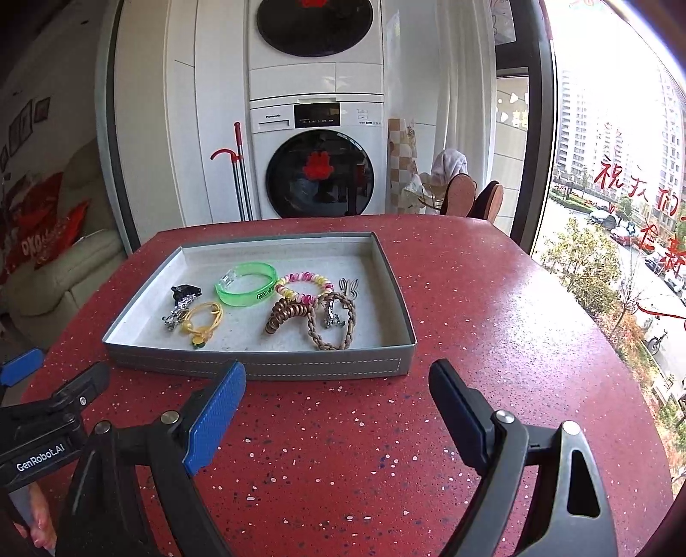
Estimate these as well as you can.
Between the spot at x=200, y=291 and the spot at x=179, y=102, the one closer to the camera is the spot at x=200, y=291.
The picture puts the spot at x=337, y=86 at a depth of 86 centimetres.
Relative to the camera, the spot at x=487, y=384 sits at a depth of 18 centimetres.
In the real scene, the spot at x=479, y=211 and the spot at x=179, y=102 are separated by 122 centimetres, point to point.
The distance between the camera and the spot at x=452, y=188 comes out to 75 centimetres.
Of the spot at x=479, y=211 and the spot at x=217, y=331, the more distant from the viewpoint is the spot at x=479, y=211.
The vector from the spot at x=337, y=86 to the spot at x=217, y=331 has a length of 111 centimetres.
